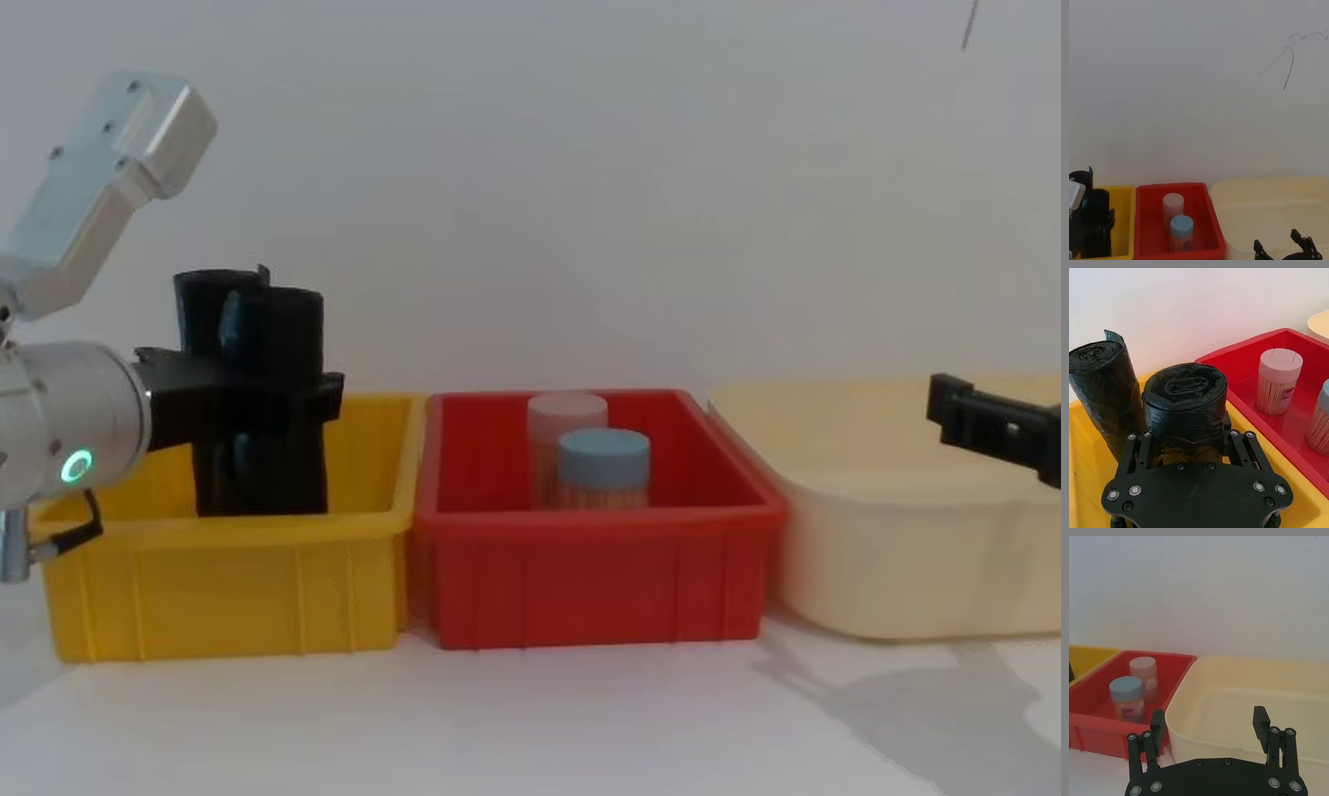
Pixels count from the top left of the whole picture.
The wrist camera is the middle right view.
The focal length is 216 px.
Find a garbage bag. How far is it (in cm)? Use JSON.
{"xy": [1185, 402], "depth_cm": 12.5}
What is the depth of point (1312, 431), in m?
0.245
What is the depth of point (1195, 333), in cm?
37.8
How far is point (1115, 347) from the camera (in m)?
0.153
